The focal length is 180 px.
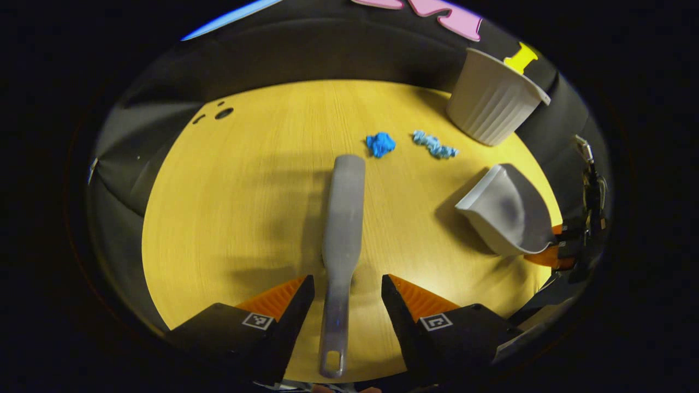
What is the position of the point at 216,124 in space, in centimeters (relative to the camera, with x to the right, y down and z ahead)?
(-28.7, -18.7, 26.0)

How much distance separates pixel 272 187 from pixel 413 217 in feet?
0.601

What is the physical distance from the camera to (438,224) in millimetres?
203

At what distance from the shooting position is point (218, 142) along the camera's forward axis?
237 mm

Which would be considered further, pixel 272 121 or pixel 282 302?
pixel 272 121

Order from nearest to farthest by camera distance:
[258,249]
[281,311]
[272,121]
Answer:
[281,311] → [258,249] → [272,121]

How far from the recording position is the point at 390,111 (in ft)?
0.981

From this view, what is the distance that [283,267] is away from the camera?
16.6cm

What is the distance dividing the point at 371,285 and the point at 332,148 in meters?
0.208

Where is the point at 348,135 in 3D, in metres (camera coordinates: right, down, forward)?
(-0.002, -0.116, 0.256)

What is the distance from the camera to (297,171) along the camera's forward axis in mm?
220

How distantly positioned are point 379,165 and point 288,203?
0.134 metres

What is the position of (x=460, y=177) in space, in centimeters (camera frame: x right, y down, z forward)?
(18.1, -4.4, 24.2)

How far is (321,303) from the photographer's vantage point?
0.151 meters

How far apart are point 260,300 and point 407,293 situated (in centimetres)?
10.2

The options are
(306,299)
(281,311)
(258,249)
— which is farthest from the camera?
(258,249)

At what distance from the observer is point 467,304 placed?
0.151 meters

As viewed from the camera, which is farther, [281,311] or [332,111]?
[332,111]

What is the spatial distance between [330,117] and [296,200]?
0.183 meters

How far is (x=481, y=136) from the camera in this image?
0.282 metres

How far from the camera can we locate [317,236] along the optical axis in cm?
18.6

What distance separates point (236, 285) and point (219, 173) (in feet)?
0.602
